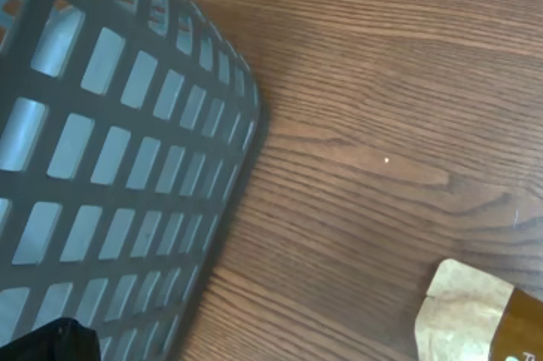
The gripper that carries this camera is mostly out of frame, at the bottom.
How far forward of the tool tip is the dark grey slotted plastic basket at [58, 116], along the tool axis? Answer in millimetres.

97

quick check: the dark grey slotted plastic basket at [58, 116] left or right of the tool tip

left

